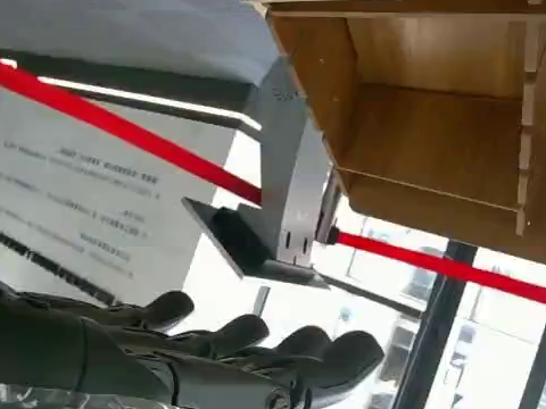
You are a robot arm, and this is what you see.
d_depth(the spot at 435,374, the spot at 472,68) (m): 2.88
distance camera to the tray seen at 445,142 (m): 0.25
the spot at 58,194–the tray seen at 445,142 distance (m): 3.88
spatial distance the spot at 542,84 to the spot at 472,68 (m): 0.06
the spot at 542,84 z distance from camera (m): 0.18
